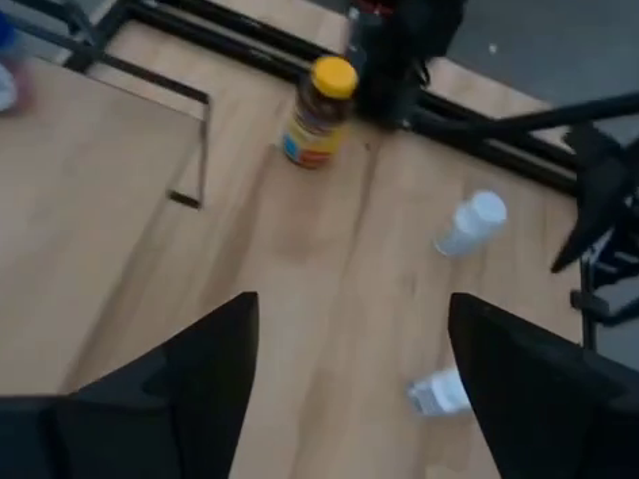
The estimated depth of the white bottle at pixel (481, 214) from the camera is 50.1 cm.
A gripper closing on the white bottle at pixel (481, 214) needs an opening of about 5.0 cm.
